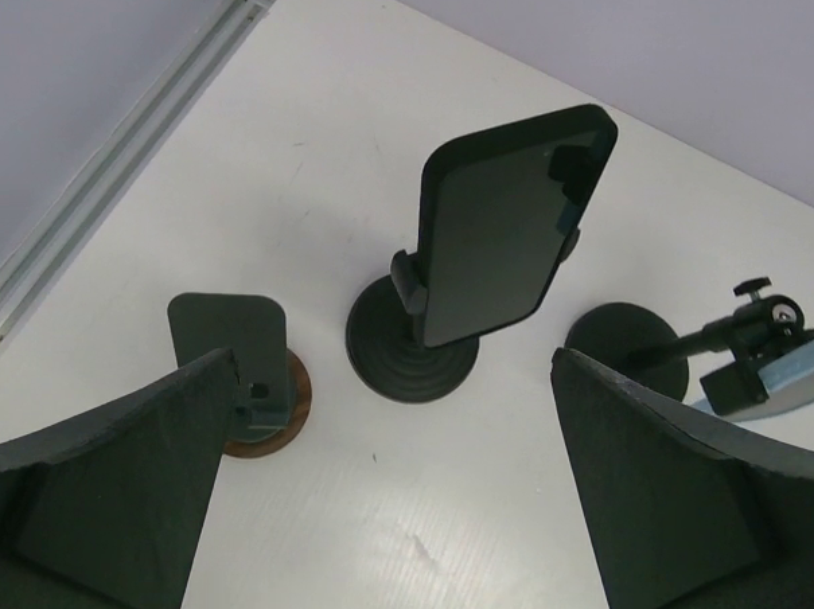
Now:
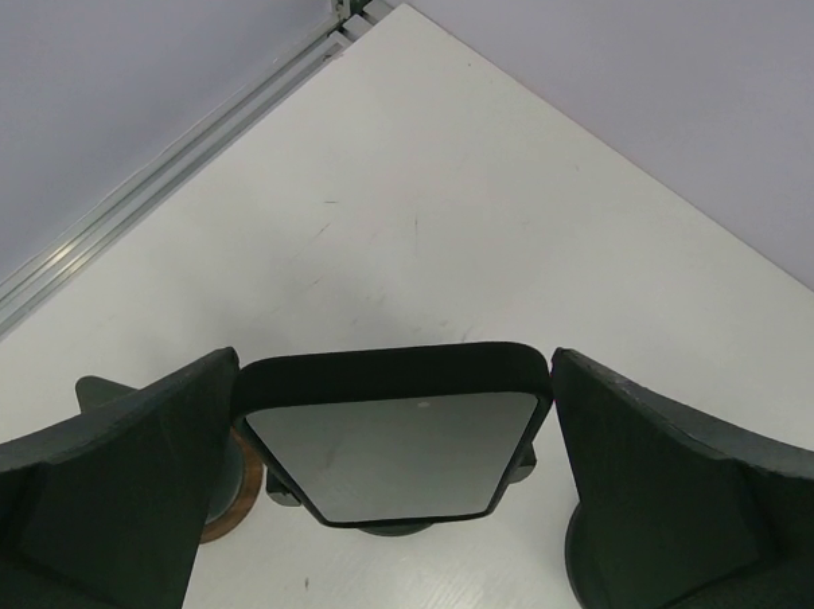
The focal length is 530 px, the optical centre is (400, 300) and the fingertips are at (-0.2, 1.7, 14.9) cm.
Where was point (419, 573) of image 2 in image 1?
[462, 426]
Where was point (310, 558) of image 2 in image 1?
[372, 435]
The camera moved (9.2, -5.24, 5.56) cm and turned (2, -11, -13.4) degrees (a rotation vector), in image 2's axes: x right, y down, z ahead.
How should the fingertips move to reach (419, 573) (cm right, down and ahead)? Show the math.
In image 1: (462, 426)
Lens distortion: small
Corrected for the turn = (462, 426) rotated by (-2, 11, 13.4) degrees = (534, 474)
Disparity in x = 534 - 419 = 115 px
Pixels from centre = 534 - 400 = 134 px
Depth = (focal length × move right - pixels from centre × move ahead) / disparity = (530 × 9.2 - 134 × 5.56) / 115 = (4876 - 745.04) / 115 = 4130.96 / 115 = 35.9 cm
Right of the camera ≈ 1.3 cm
Down from the camera ≈ 18.7 cm
Offset = (right, down, depth) - fingertips = (1.3, 18.7, 35.9) - (-0.2, 1.7, 14.9) = (1.5, 17.0, 21.0) cm
Would the fingertips close on that exact spot? no
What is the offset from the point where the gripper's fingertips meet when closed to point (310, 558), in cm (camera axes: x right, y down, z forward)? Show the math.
In image 1: (372, 435)
Lens distortion: small
Corrected for the turn = (372, 435) rotated by (-2, 11, 13.4) degrees = (440, 457)
Disparity in x = 440 - 310 = 130 px
Pixels from centre = 440 - 400 = 40 px
Depth = (focal length × move right - pixels from centre × move ahead) / disparity = (530 × 9.2 - 40 × 5.56) / 130 = (4876 - 222.4) / 130 = 4653.6 / 130 = 35.8 cm
Right of the camera ≈ -6.1 cm
Down from the camera ≈ 17.6 cm
Offset = (right, down, depth) - fingertips = (-6.1, 17.6, 35.8) - (-0.2, 1.7, 14.9) = (-5.9, 15.9, 20.9) cm
Would the fingertips close on that exact spot? no
